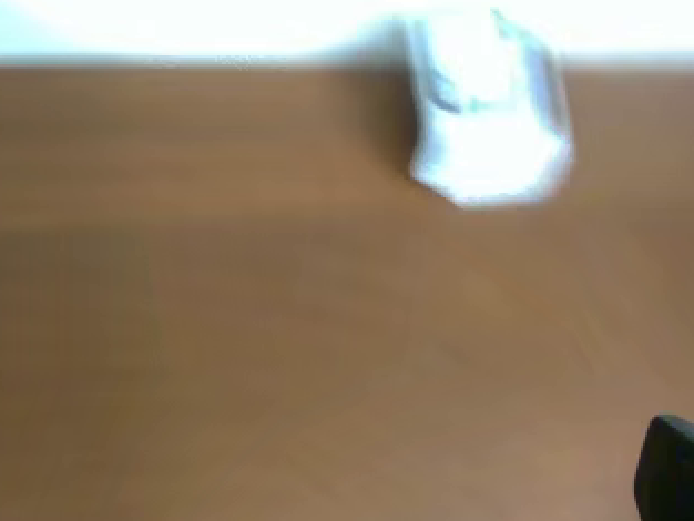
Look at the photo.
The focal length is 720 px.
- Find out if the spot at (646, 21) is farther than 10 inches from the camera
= Yes
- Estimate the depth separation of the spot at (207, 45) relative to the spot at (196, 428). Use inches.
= 4.0
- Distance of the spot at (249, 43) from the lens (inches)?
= 22.4
